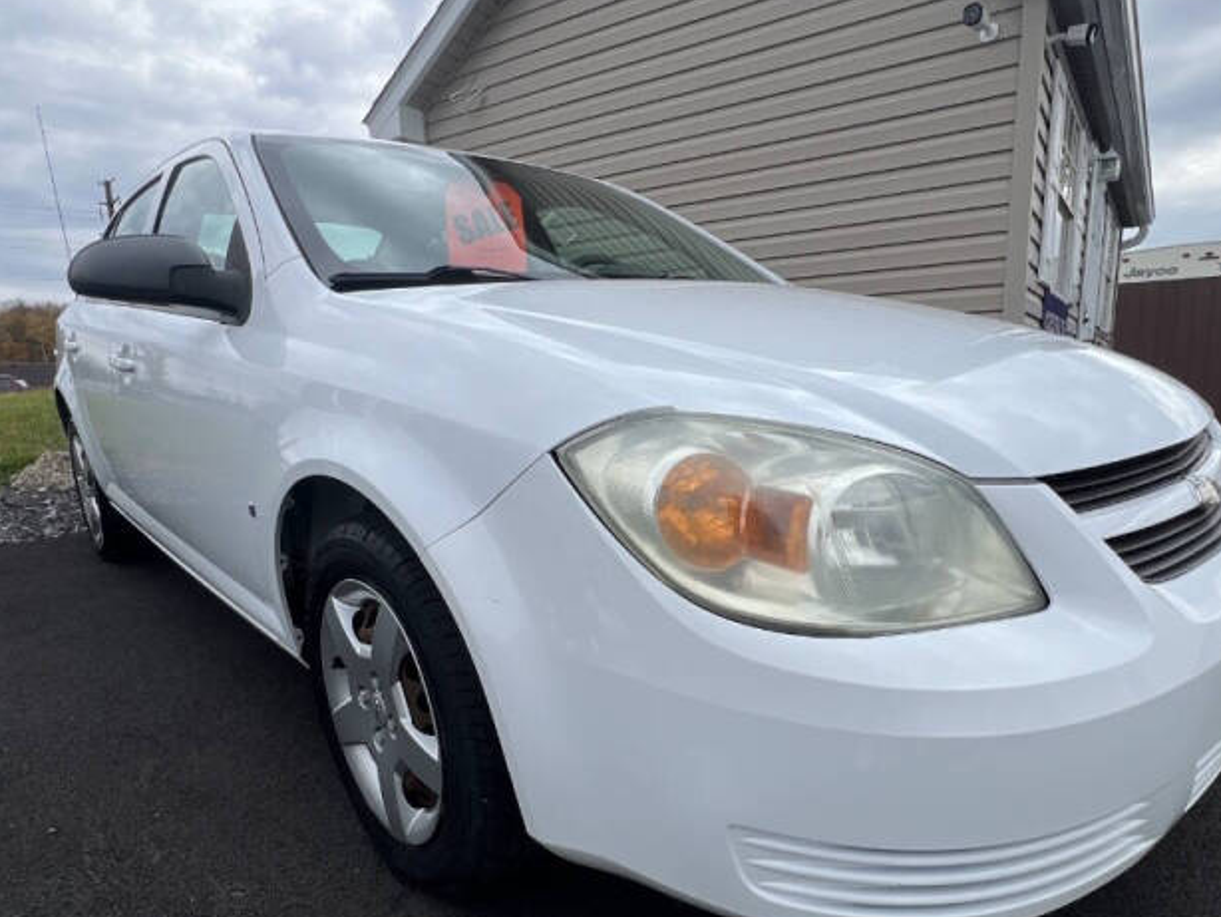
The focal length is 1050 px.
[INFO] dist the amber turn signal lens at (730, 518) to the front bumper at (856, 719) (centimetres): 23.3
[INFO] the windshield depth estimate (centimetres): 191.9
[INFO] the headlight at (800, 524)–the windshield at (476, 219) distance (centimetres): 113.7
